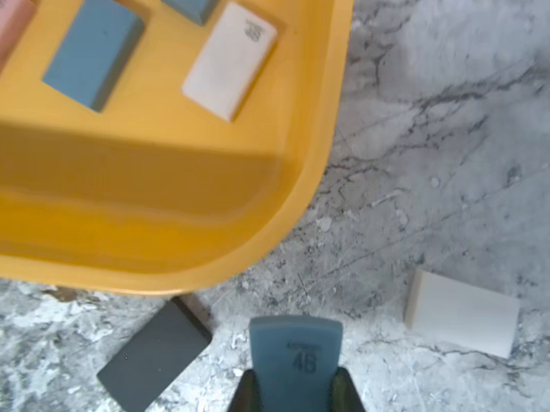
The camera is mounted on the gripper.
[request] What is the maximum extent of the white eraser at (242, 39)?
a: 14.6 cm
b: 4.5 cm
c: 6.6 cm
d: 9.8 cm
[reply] b
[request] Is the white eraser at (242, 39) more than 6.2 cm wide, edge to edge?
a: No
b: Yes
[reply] a
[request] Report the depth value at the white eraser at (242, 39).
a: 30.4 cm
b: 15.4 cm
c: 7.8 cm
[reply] b
